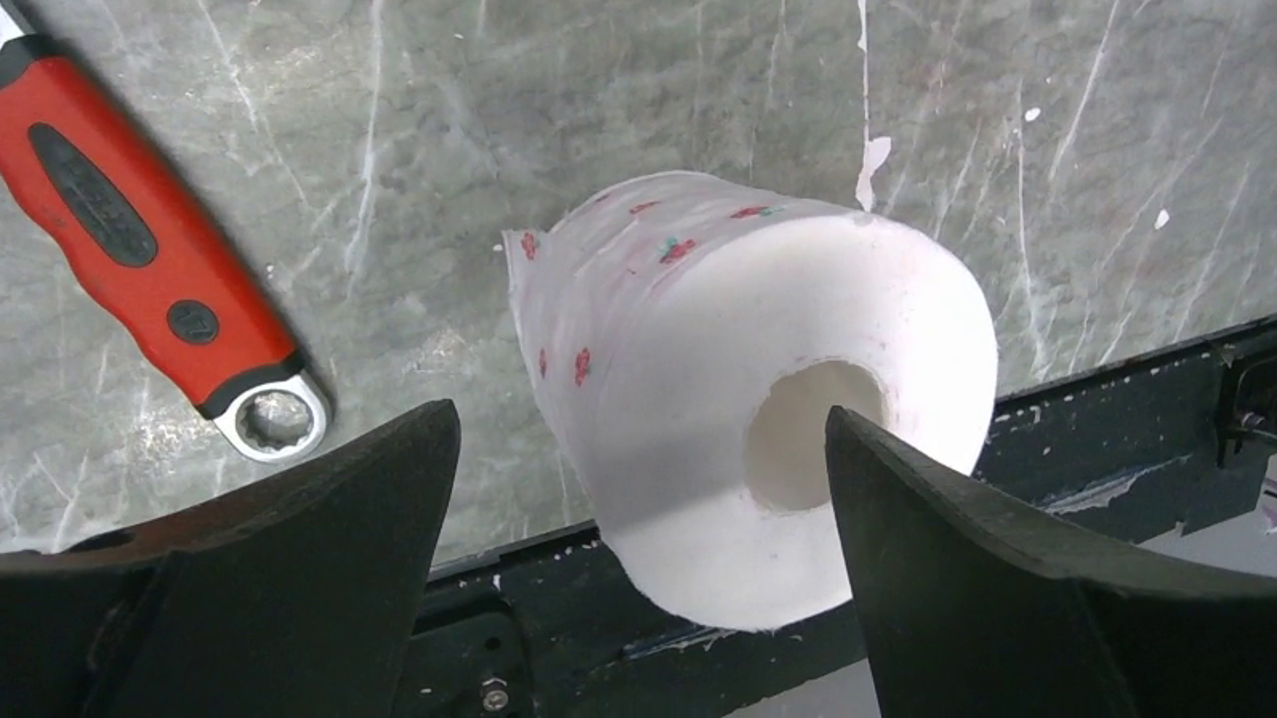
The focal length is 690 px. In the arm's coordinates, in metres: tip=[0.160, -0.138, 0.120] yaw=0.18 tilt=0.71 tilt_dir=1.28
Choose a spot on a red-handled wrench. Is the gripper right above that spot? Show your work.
Red-handled wrench: at (96, 188)
Where the gripper would land: (639, 418)
Gap right in the picture ≈ -0.122 m
Gap up in the picture ≈ 0.045 m
Picture right, in the arm's axes = (cos(yaw), sin(yaw)) = (cos(0.18), sin(0.18)) = (0.984, 0.179)
Picture up, in the arm's axes = (-sin(yaw), cos(yaw)) = (-0.179, 0.984)
Move = gap right * picture right + gap up * picture up = -0.122 * (0.984, 0.179) + 0.045 * (-0.179, 0.984) = (-0.128, 0.022) m
Target = tip + move = (0.160, -0.138) + (-0.128, 0.022) = (0.032, -0.116) m
Length of the move = sqrt((-0.128)^2 + 0.022^2) = 0.130 m
Lined up (within 0.02 m)? 0.130 >= 0.02, so no
